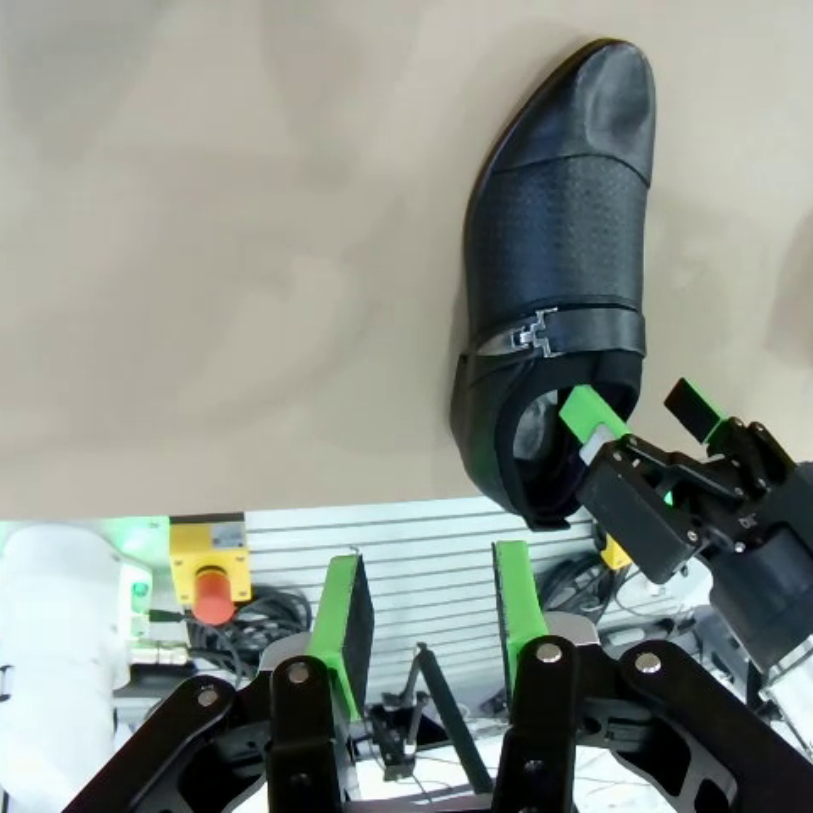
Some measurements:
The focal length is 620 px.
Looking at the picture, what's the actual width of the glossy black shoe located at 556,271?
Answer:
Looks like 9.8 centimeters.
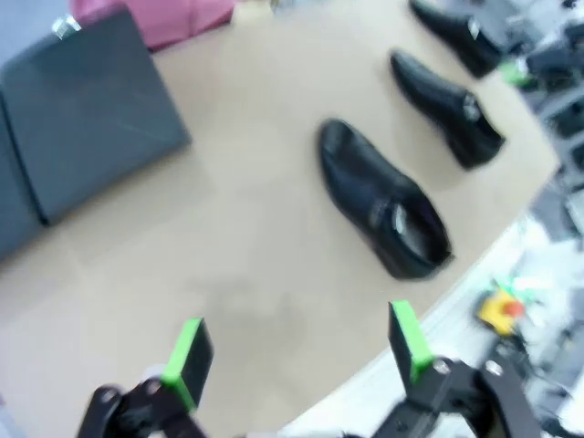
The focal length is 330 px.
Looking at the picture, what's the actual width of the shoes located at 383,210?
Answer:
Looks like 9.4 centimeters.
